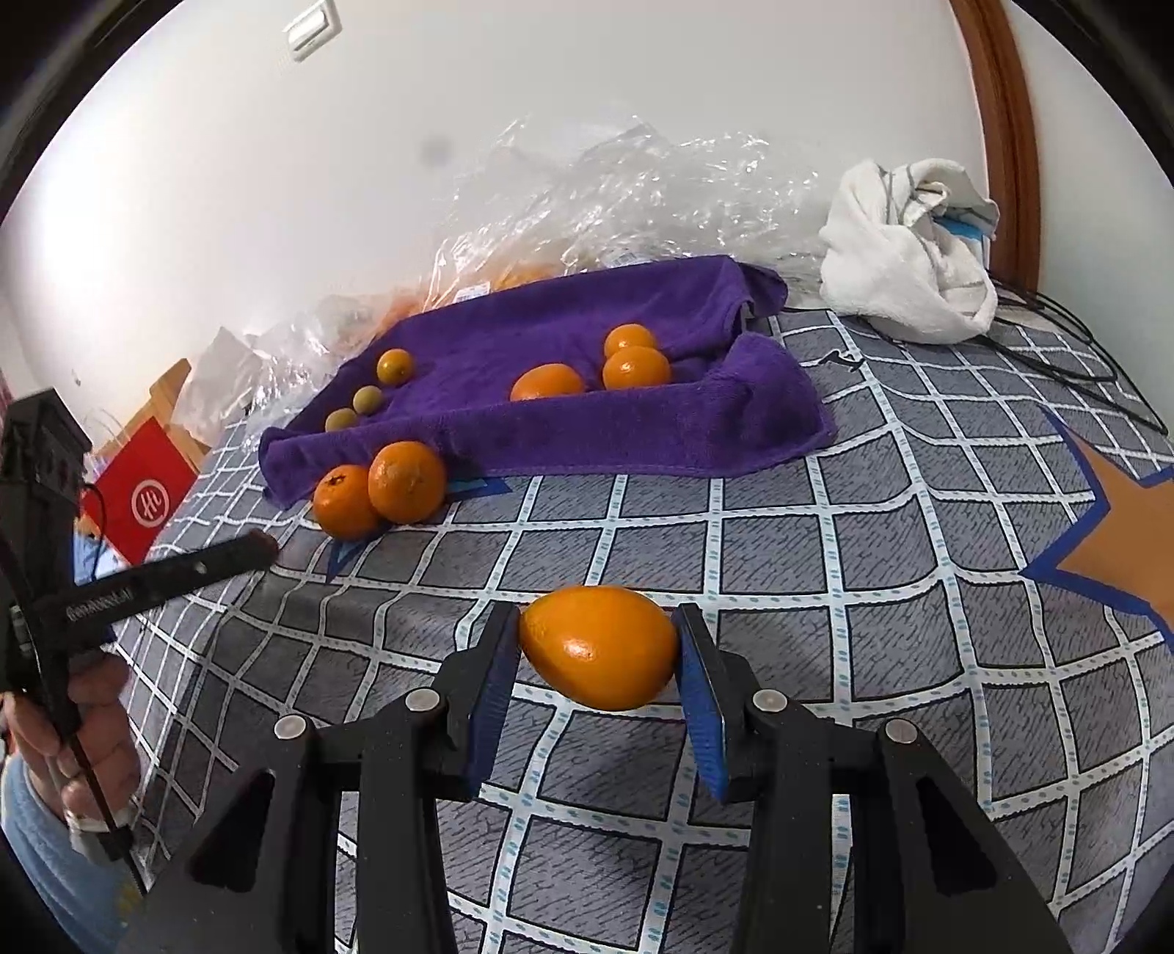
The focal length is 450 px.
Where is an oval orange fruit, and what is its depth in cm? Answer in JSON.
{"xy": [601, 643], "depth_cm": 9.8}
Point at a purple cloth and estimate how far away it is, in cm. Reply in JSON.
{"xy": [739, 409], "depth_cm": 17.4}
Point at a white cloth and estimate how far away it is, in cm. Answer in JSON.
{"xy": [894, 266], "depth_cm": 19.8}
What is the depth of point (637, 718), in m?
0.123
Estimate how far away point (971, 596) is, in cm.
10.5
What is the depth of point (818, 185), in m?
0.314
